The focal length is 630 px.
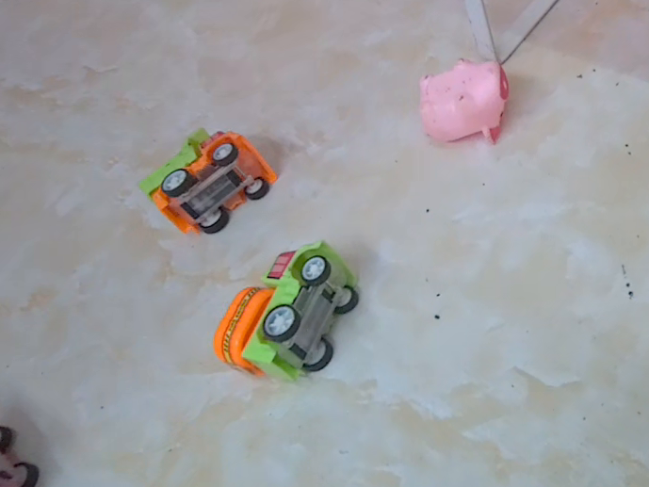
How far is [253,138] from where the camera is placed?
367 millimetres

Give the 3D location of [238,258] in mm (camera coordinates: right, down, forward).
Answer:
(-34, 6, 323)

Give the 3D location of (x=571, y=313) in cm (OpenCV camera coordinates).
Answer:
(9.3, 2.6, 23.1)

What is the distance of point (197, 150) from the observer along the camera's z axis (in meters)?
0.338

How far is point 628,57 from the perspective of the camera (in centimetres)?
28.5

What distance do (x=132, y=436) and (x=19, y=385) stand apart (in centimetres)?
6.8

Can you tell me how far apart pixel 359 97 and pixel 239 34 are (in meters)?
0.112

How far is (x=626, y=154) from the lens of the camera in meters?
0.257

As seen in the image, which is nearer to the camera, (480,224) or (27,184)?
(480,224)

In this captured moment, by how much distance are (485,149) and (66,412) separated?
0.662 feet

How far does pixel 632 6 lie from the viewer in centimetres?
30.2

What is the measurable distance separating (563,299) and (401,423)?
0.245 feet

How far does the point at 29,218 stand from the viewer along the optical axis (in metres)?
0.402

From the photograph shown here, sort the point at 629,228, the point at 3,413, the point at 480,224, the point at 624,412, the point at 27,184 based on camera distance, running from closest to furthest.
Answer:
the point at 624,412 → the point at 629,228 → the point at 480,224 → the point at 3,413 → the point at 27,184

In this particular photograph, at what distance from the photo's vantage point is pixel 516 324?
0.240 metres

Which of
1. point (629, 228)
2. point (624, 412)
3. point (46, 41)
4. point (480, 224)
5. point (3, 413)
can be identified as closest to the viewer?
point (624, 412)

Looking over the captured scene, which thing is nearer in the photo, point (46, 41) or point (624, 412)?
point (624, 412)

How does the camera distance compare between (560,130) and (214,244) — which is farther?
(214,244)

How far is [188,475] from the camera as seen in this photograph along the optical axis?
0.274 meters

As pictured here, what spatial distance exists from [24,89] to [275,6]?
0.527 feet

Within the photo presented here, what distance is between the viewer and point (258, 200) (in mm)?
340

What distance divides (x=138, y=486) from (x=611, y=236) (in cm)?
20.1

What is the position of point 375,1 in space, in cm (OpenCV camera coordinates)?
(3.2, -13.9, 39.4)
